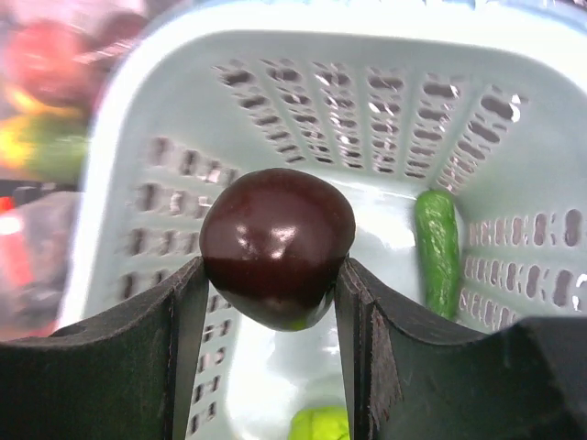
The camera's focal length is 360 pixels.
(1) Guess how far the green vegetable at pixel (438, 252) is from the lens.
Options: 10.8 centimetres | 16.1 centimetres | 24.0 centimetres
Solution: 24.0 centimetres
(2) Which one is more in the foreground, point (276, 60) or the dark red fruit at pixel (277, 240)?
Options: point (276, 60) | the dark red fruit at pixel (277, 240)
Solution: the dark red fruit at pixel (277, 240)
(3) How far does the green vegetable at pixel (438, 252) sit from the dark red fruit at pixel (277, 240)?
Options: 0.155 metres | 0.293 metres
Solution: 0.155 metres
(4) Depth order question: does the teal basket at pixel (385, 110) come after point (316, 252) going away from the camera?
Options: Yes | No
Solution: Yes
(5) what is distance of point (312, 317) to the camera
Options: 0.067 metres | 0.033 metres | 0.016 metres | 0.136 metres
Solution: 0.136 metres
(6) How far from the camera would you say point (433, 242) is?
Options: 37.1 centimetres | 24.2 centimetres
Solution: 24.2 centimetres
